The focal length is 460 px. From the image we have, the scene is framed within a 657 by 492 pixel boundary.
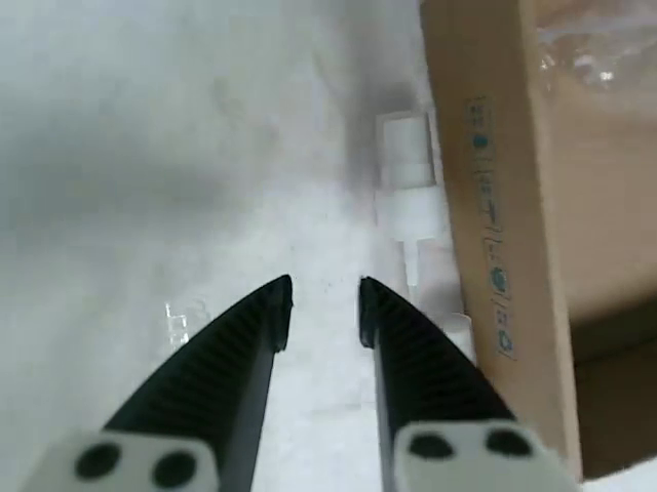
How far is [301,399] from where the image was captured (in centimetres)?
17.3

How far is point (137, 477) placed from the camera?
6.9 centimetres

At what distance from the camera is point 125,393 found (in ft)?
0.532

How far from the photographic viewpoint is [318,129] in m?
0.165

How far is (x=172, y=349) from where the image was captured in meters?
0.165

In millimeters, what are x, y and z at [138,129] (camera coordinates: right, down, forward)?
(-64, -38, 150)

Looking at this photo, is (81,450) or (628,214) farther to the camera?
(628,214)

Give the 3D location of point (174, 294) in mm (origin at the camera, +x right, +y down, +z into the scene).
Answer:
(-57, 17, 161)

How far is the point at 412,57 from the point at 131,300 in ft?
0.434

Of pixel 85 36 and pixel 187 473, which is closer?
pixel 187 473

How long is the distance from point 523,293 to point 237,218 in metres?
0.097

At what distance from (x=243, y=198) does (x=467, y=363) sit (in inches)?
3.74

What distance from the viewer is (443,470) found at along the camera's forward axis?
72 mm

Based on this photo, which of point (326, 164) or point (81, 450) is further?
point (326, 164)

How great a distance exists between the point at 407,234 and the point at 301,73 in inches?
2.68

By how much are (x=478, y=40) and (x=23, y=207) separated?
14.9 cm

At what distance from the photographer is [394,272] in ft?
0.582

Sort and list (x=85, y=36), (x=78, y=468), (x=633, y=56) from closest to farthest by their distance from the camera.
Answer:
(x=78, y=468) → (x=85, y=36) → (x=633, y=56)

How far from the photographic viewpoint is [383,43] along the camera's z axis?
0.168 m

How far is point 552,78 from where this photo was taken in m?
0.181

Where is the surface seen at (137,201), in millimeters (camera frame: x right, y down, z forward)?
(-67, -15, 154)

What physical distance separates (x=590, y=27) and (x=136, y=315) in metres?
0.202

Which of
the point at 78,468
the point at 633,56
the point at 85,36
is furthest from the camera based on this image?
the point at 633,56
